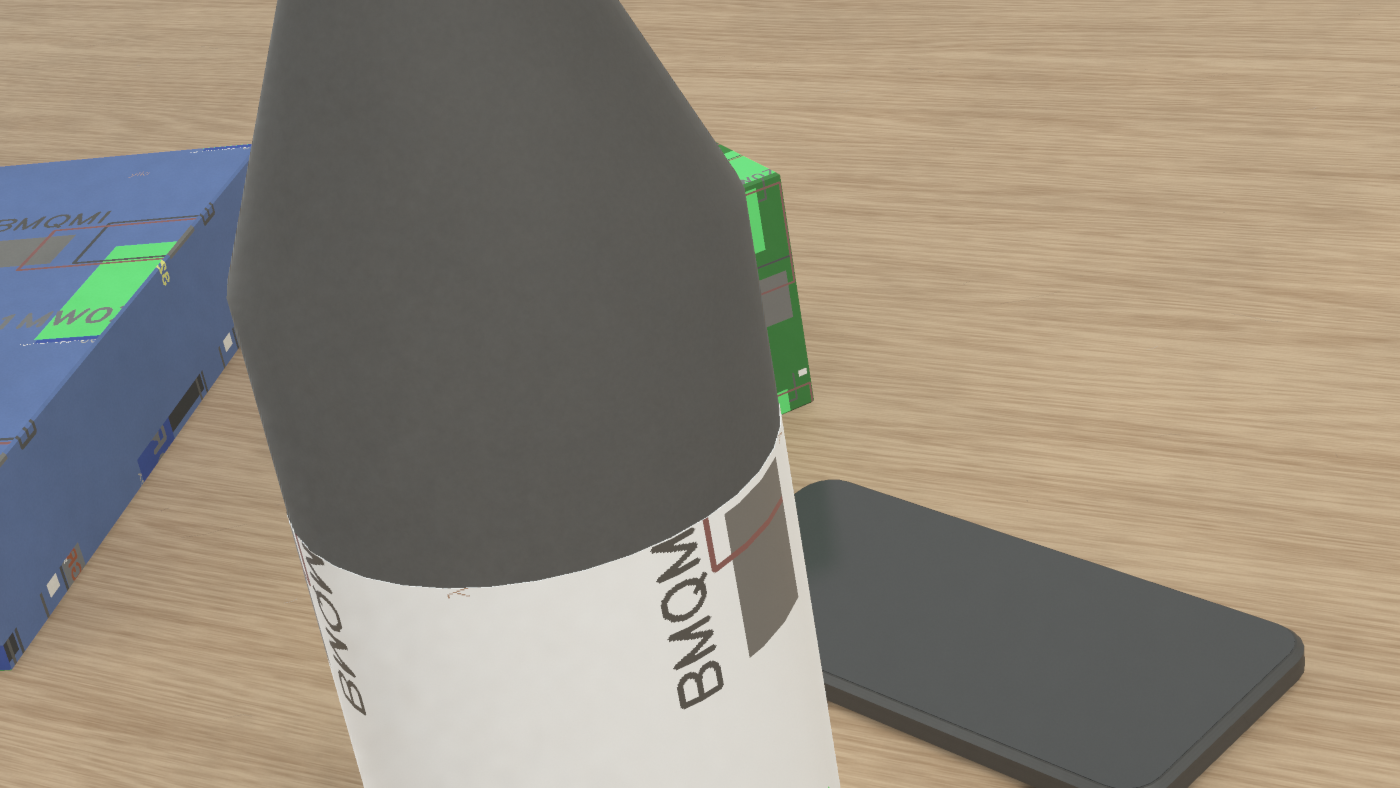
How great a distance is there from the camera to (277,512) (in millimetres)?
650

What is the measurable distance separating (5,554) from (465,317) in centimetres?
34.4

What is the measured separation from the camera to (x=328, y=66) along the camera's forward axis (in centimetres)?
29.4

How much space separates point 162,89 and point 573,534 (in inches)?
29.70

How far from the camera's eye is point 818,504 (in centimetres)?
59.1

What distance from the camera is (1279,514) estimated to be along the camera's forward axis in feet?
1.863

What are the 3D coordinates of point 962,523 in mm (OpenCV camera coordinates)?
(67, 33, 572)

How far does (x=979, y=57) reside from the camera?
88.6 centimetres

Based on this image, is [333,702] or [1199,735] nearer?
[1199,735]

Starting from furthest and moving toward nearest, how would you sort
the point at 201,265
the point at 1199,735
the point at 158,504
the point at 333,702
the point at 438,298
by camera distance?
the point at 201,265, the point at 158,504, the point at 333,702, the point at 1199,735, the point at 438,298

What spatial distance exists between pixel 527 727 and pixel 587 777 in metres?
0.012

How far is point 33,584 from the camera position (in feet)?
1.999

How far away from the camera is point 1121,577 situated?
540 mm

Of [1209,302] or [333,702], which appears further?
[1209,302]

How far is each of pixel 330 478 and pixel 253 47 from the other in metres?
0.769

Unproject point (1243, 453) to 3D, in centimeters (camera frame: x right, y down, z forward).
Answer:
(14.4, 1.6, 59.6)

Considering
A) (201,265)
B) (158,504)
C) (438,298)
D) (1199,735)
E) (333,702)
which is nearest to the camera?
(438,298)

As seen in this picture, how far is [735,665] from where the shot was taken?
329 millimetres

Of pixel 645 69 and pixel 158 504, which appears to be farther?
pixel 158 504

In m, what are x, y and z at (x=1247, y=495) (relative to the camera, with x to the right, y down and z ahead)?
(0.140, 0.026, 0.578)

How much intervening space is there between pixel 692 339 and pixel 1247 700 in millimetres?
233

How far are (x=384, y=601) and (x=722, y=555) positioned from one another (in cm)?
4.8

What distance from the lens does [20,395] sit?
2.064ft
